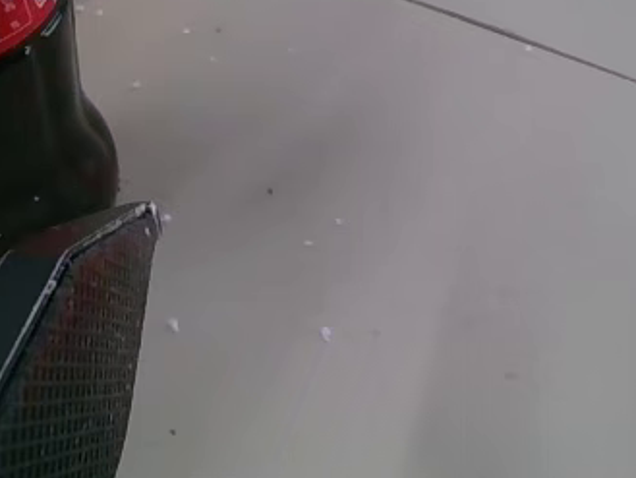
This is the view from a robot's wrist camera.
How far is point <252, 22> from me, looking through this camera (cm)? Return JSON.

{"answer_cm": 27.2}

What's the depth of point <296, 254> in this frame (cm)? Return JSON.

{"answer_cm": 21.9}

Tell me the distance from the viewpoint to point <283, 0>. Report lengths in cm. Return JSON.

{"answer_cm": 28.0}

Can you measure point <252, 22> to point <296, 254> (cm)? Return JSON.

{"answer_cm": 10.0}

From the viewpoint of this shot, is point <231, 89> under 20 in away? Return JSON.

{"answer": true}

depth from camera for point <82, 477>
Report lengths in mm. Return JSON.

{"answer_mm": 74}

